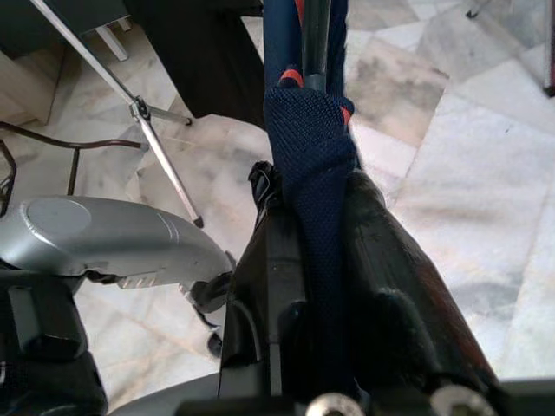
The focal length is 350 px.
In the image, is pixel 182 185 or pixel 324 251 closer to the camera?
pixel 324 251

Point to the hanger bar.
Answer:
(314, 34)

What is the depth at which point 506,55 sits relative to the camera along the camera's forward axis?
1.056 metres

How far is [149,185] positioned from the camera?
3.875 ft

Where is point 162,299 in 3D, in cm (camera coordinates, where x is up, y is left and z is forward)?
(-26.4, 32.0, 97.6)

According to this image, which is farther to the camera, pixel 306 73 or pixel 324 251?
pixel 306 73

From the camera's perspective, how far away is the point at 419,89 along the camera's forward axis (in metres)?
1.076

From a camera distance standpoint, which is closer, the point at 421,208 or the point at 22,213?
the point at 22,213

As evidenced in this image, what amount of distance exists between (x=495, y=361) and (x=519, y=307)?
13.0 cm

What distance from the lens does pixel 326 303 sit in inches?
2.50

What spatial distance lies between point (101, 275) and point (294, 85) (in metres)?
0.336

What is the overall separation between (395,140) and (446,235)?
1.019 ft

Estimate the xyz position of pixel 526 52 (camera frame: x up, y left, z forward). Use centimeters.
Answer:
(45.3, -74.1, 104.5)

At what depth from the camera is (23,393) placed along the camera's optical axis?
0.217 m

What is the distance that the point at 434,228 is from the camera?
2.881 ft

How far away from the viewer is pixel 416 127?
1018 millimetres

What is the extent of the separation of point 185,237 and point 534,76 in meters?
1.096

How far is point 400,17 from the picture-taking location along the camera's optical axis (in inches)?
48.78
